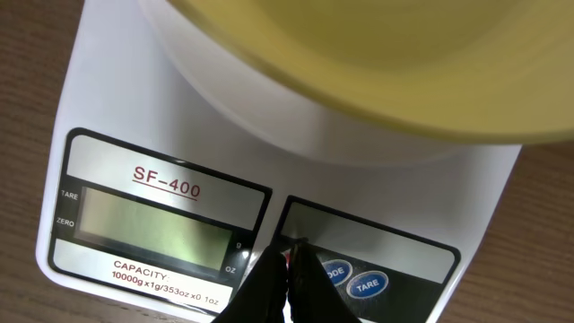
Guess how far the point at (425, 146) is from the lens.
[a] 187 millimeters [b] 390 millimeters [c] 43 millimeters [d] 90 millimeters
d
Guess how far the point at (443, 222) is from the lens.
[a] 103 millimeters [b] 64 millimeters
a
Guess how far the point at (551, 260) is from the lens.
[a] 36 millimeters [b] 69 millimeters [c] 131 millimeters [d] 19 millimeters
c
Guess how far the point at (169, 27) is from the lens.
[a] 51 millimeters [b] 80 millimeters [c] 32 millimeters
b
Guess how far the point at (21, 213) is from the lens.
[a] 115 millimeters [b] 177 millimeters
a
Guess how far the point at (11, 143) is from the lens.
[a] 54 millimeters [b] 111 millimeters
b
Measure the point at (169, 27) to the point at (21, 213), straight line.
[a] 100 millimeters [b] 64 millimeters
a
